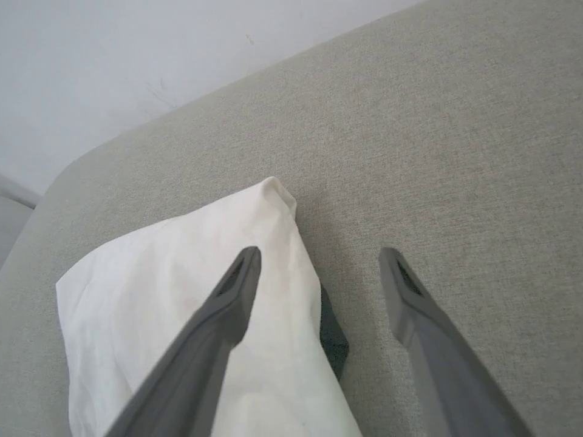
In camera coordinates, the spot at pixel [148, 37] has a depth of 58.4 centimeters.
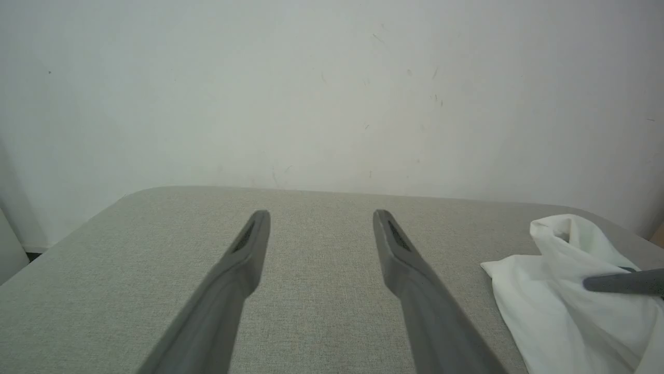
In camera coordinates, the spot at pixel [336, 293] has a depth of 27.9 centimeters.
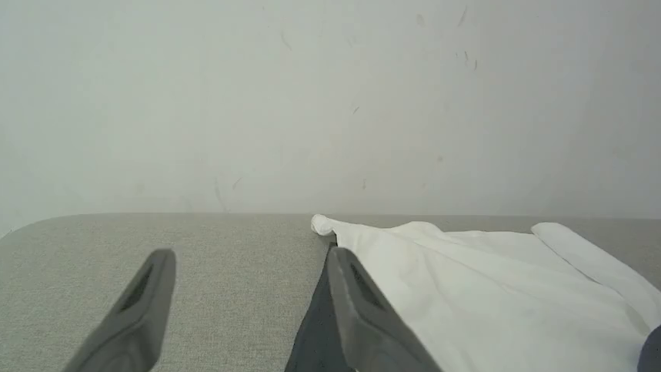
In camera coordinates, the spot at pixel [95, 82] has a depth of 56.9 centimeters.
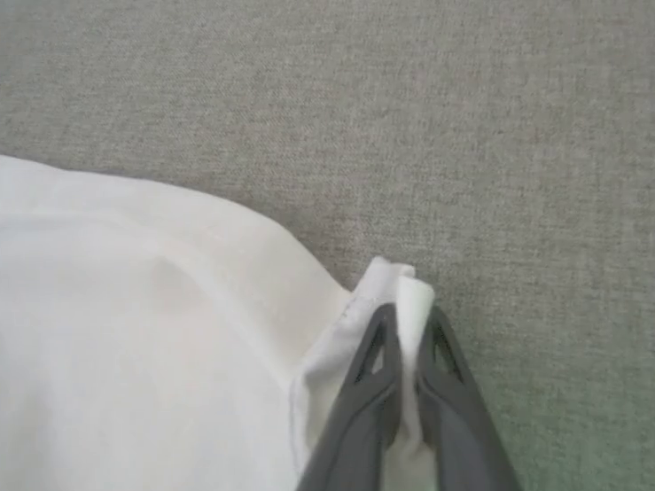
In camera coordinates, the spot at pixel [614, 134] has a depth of 11.1 centimeters.
